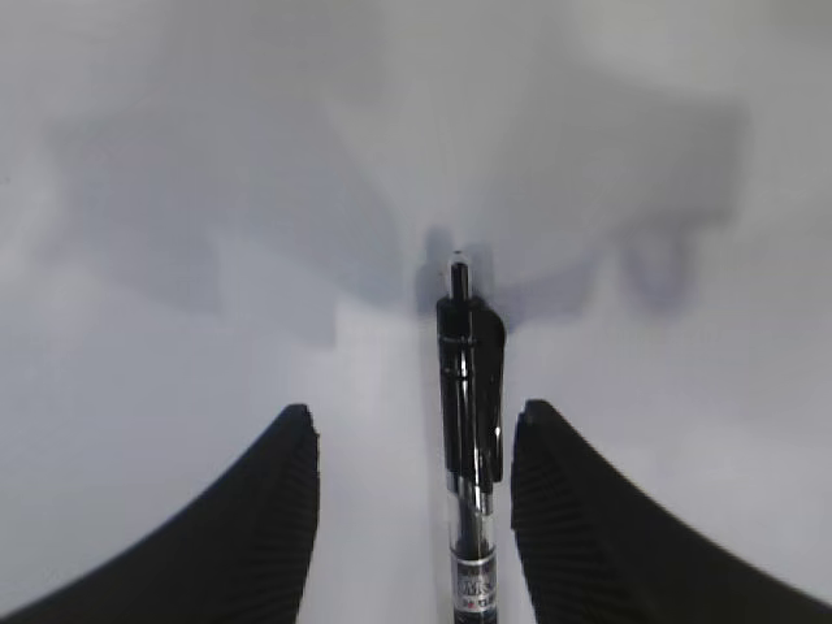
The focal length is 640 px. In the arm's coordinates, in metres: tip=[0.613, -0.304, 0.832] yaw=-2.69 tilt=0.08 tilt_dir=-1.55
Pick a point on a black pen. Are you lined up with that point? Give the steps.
Black pen: pixel (469, 429)
Where the gripper would land: (404, 340)
Offset right in the picture ≈ 0.015 m
Offset up in the picture ≈ -0.019 m
Picture right, in the arm's axes = (cos(yaw), sin(yaw)) = (cos(-2.69), sin(-2.69)) = (-0.900, -0.436)
Picture up, in the arm's axes = (-sin(yaw), cos(yaw)) = (0.436, -0.900)
Move = offset right × picture right + offset up × picture up = 0.015 × (-0.900, -0.436) + (-0.019) × (0.436, -0.900) = (-0.022, 0.011) m
New position = tip + move = (0.613, -0.304) + (-0.022, 0.011) = (0.591, -0.293) m
Distance to move = √((-0.022)² + 0.011²) = 0.025 m
Lined up (within 0.02 m)? 0.025 ≥ 0.02, so no
